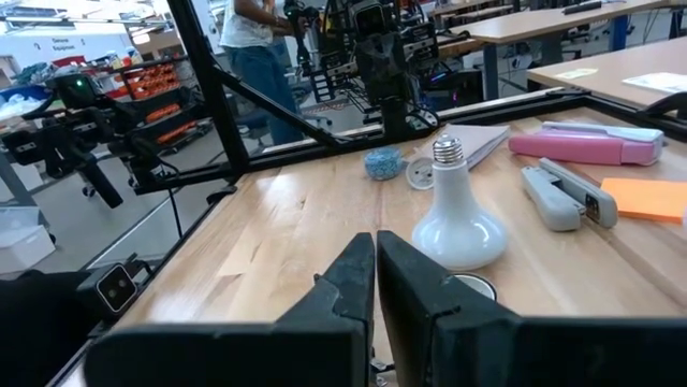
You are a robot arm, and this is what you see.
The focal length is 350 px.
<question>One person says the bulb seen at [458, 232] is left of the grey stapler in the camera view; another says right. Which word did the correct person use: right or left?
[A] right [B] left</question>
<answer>B</answer>
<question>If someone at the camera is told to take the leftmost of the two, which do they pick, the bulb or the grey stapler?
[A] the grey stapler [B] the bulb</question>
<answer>B</answer>
